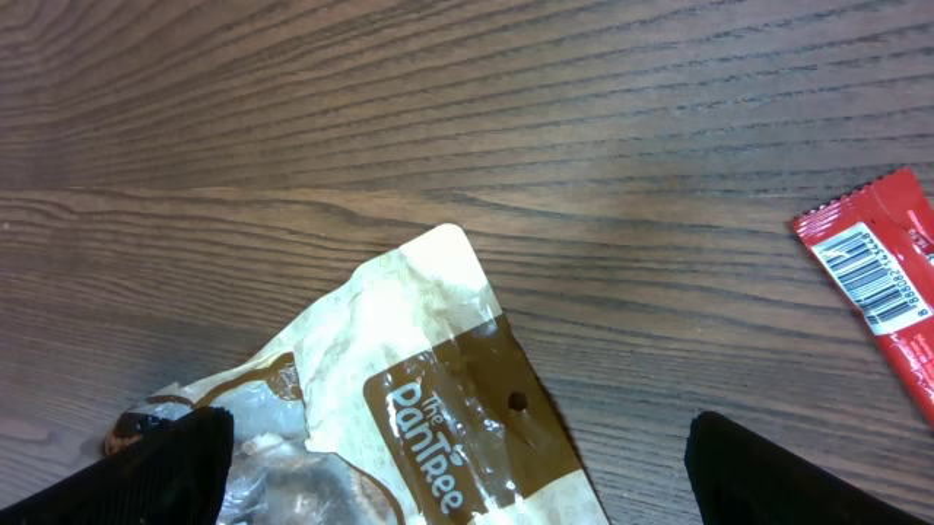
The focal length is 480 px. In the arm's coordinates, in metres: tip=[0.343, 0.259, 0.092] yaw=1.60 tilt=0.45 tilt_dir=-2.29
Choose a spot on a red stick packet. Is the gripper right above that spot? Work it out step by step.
Red stick packet: pixel (867, 234)
Where the gripper would land: (547, 317)
Offset right in the image ≈ 0.100 m
Offset up in the image ≈ 0.037 m
Image right, in the arm's axes = (cos(yaw), sin(yaw)) = (cos(1.60), sin(1.60)) = (-0.029, 1.000)
Image up, in the arm's axes = (-sin(yaw), cos(yaw)) = (-1.000, -0.029)
Move = offset right * image right + offset up * image up = 0.100 * (-0.029, 1.000) + 0.037 * (-1.000, -0.029) = (-0.040, 0.099) m
Goal = tip + move = (0.343, 0.259) + (-0.040, 0.099) = (0.303, 0.358) m
Length of the move = sqrt((-0.040)^2 + 0.099^2) = 0.107 m
Lined up (within 0.02 m)? 0.107 >= 0.02, so no
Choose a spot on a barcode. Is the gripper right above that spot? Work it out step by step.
Barcode: pixel (864, 269)
Where the gripper would land: (547, 317)
Offset right in the image ≈ 0.101 m
Offset up in the image ≈ 0.026 m
Image right, in the arm's axes = (cos(yaw), sin(yaw)) = (cos(1.60), sin(1.60)) = (-0.029, 1.000)
Image up, in the arm's axes = (-sin(yaw), cos(yaw)) = (-1.000, -0.029)
Move = offset right * image right + offset up * image up = 0.101 * (-0.029, 1.000) + 0.026 * (-1.000, -0.029) = (-0.029, 0.100) m
Goal = tip + move = (0.343, 0.259) + (-0.029, 0.100) = (0.314, 0.359) m
Length of the move = sqrt((-0.029)^2 + 0.100^2) = 0.104 m
Lined up (within 0.02 m)? 0.104 >= 0.02, so no
